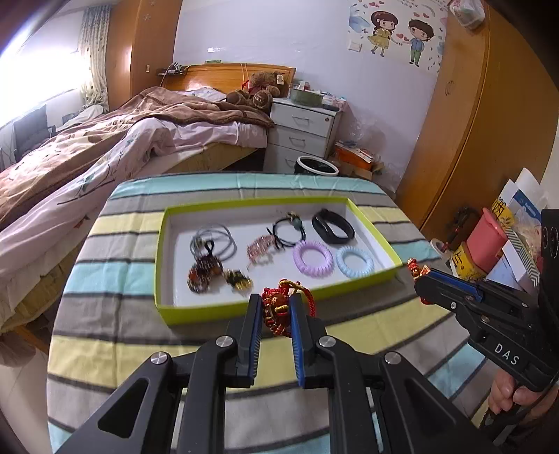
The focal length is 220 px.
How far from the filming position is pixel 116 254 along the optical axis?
0.21 meters

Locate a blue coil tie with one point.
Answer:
[355, 261]

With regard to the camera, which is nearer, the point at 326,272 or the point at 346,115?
the point at 326,272

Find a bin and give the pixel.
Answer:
(316, 167)

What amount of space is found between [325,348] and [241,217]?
9.64 inches

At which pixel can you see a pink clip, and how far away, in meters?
(260, 249), 0.258 meters

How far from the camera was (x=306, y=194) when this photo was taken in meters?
0.38

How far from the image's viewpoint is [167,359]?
0.07 meters

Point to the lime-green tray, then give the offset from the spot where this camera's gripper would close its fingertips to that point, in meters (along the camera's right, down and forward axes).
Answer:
(196, 314), offset (-0.070, 0.026, 0.039)

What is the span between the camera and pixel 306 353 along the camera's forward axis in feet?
0.24

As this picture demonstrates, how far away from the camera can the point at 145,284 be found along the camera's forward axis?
0.20 m

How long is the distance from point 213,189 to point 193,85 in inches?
78.73

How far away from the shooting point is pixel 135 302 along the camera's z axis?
18.0cm

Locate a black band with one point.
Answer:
[332, 228]

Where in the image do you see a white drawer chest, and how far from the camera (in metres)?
(300, 136), 1.184 metres

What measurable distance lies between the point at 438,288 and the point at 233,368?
15.0 centimetres

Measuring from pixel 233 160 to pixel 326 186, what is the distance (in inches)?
32.76

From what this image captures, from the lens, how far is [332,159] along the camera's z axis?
1.34 meters

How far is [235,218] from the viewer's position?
0.964 feet

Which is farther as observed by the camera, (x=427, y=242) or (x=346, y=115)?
(x=346, y=115)

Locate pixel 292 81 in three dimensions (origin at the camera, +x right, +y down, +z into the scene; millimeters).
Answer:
(120, -1245, 1286)

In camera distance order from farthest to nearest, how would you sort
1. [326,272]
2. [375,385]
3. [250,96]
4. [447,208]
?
[250,96] > [447,208] > [326,272] > [375,385]

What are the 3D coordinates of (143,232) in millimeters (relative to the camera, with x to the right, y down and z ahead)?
(-183, -17, 253)
